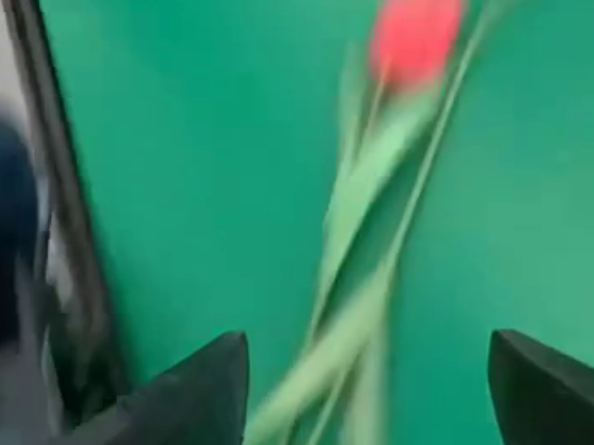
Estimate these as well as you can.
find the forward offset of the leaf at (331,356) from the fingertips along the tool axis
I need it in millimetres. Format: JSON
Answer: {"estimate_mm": 124}
